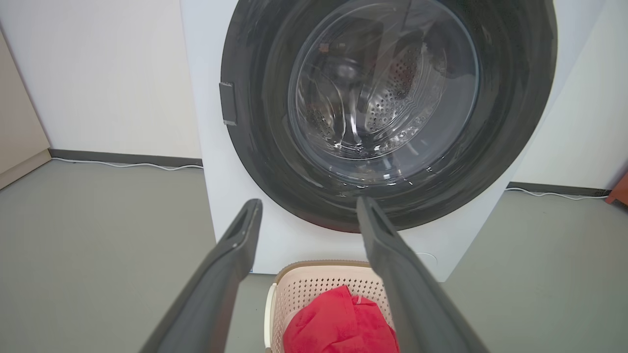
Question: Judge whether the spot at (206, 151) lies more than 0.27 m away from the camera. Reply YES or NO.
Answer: YES

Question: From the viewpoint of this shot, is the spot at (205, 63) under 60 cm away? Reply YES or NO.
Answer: YES

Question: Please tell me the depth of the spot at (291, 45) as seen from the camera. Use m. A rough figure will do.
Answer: 0.37

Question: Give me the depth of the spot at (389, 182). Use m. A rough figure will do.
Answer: 0.50

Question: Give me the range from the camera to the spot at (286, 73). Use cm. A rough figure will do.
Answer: 40

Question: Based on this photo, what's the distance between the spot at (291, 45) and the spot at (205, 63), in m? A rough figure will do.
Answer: 0.15

